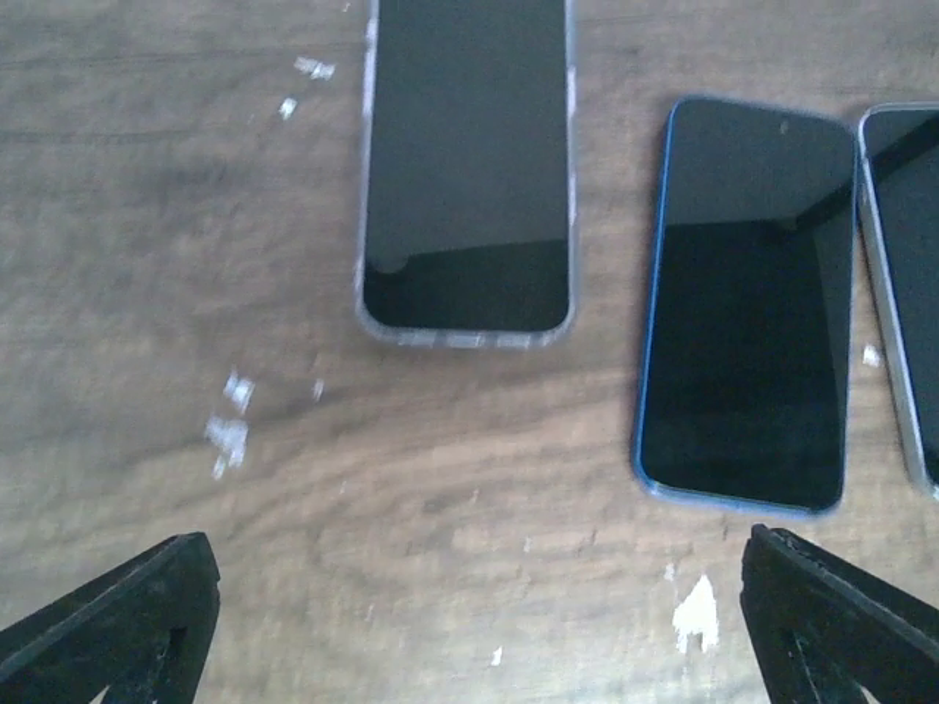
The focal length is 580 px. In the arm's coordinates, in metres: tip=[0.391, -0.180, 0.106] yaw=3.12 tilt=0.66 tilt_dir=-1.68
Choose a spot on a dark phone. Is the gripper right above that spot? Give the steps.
Dark phone: pixel (898, 132)
Spot straight below the gripper: (460, 527)
Offset right in the image ≈ 0.165 m
Offset up in the image ≈ 0.141 m
Image right, in the arm's axes = (cos(yaw), sin(yaw)) = (cos(3.12), sin(3.12)) = (-1.000, 0.022)
Image up, in the arm's axes = (-sin(yaw), cos(yaw)) = (-0.022, -1.000)
Move = offset right · image right + offset up · image up = 0.165 · (-1.000, 0.022) + 0.141 · (-0.022, -1.000) = (-0.168, -0.137) m
Target = tip + move = (0.391, -0.180) + (-0.168, -0.137) = (0.223, -0.317) m
Distance to move = √((-0.168)² + (-0.137)²) = 0.217 m
Lined up (within 0.02 m)? 0.217 ≥ 0.02, so no
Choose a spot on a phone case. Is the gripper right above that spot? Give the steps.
Phone case: pixel (399, 336)
Spot straight below the gripper: (460, 527)
Offset right in the image ≈ -0.020 m
Offset up in the image ≈ 0.063 m
Image right, in the arm's axes = (cos(yaw), sin(yaw)) = (cos(3.12), sin(3.12)) = (-1.000, 0.022)
Image up, in the arm's axes = (-sin(yaw), cos(yaw)) = (-0.022, -1.000)
Move = offset right · image right + offset up · image up = -0.020 · (-1.000, 0.022) + 0.063 · (-0.022, -1.000) = (0.019, -0.063) m
Target = tip + move = (0.391, -0.180) + (0.019, -0.063) = (0.410, -0.243) m
Distance to move = √(0.019² + (-0.063)²) = 0.066 m
Lined up (within 0.02 m)? 0.066 ≥ 0.02, so no
